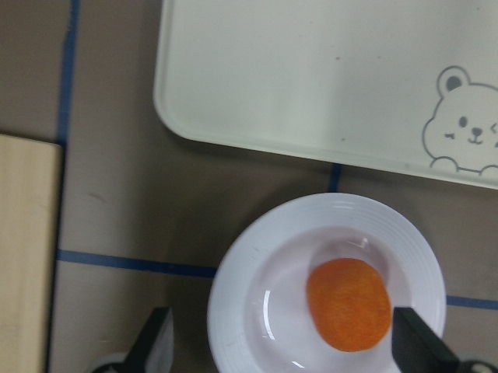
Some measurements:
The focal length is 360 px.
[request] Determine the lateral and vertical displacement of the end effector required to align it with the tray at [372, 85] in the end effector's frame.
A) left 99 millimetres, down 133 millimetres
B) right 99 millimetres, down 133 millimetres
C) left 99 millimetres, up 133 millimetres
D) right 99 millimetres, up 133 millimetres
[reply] D
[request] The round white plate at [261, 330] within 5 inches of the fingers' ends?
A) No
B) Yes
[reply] A
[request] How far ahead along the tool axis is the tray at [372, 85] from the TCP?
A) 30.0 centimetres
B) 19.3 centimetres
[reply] B
